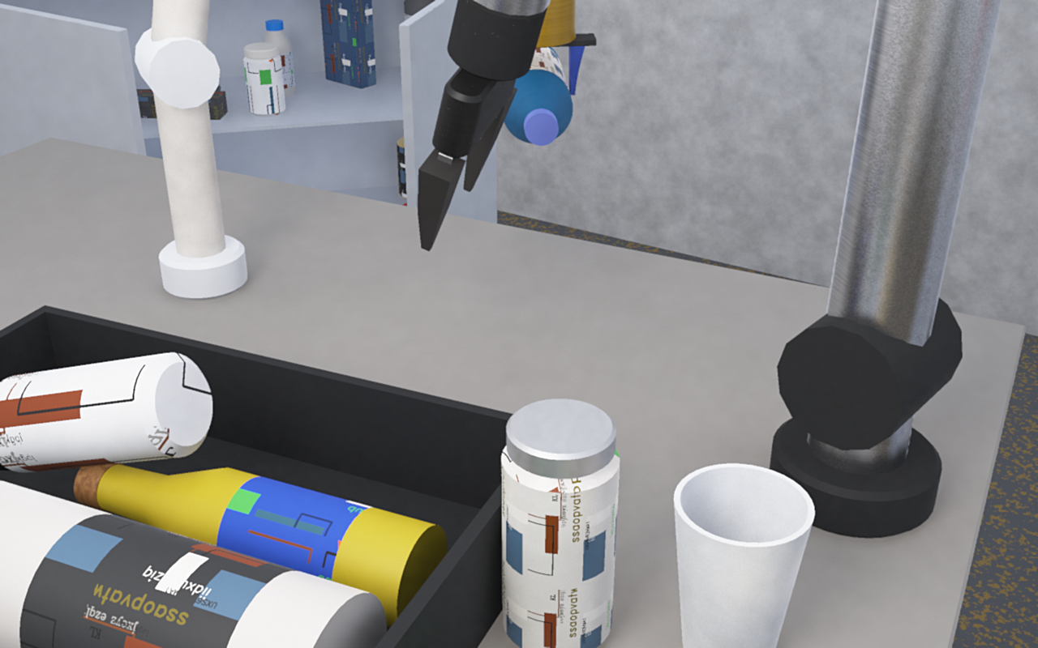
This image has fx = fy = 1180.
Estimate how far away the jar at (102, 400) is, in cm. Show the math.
True size: about 5.8 cm
Endpoints: (99, 363), (109, 463)
Size in pixels = sqrt((109 - 99)^2 + (463 - 363)^2) = 100 px
Depth = focal length * true size / size in pixels = 1180 * 5.8 / 100 = 68.4 cm
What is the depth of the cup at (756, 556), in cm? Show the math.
True size: about 6.3 cm
Endpoints: (677, 556), (802, 556)
Size in pixels = 802 - 677 = 125 px
Depth = focal length * true size / size in pixels = 1180 * 6.3 / 125 = 59.5 cm
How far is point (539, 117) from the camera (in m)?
1.036
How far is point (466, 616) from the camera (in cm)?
62.4
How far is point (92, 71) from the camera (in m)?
1.562
